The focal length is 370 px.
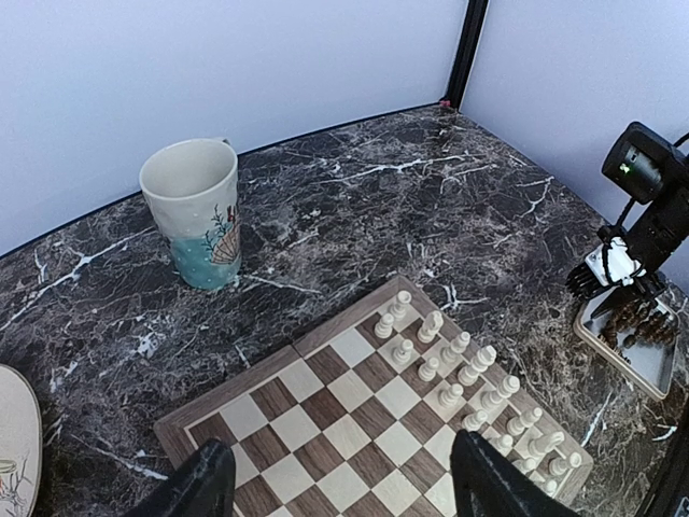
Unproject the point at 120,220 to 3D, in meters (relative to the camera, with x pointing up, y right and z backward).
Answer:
(0.054, -0.294, -0.444)

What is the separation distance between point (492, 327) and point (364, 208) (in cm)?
22.6

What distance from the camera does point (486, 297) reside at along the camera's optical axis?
0.409 metres

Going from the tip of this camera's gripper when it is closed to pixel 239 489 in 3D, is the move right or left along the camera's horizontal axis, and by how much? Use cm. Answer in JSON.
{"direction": "left", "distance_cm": 7.5}

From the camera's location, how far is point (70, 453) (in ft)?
0.817

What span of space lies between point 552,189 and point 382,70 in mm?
384

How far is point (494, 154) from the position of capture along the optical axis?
24.67 inches

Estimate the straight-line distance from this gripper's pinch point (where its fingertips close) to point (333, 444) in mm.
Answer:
198

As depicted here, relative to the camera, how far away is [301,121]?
616mm

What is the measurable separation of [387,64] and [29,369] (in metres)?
0.734

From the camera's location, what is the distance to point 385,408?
29.2 centimetres

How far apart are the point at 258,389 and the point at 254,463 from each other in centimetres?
6.4

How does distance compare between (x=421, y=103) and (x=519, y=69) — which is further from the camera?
(x=421, y=103)

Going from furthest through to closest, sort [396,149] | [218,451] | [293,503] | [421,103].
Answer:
[421,103] > [396,149] > [293,503] > [218,451]

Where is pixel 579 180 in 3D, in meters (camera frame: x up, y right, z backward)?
(0.161, 0.494, -0.624)

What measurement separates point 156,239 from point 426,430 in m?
0.375

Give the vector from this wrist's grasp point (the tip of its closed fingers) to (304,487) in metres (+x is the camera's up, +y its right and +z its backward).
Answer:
(-0.118, -0.026, -0.151)

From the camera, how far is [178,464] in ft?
0.787

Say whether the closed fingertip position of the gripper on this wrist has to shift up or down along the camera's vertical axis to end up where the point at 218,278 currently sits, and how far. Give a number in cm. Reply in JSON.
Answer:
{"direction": "up", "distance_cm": 3.5}

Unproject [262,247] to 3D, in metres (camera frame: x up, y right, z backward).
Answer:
(0.015, -0.087, -0.433)

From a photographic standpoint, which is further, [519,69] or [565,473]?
[519,69]

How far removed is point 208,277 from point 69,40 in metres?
0.340

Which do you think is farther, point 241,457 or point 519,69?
point 519,69

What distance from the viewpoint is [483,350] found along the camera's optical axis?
0.278 metres

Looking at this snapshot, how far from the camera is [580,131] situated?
579 millimetres

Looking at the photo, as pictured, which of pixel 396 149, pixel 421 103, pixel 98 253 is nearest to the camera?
pixel 98 253

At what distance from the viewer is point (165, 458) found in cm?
26.6
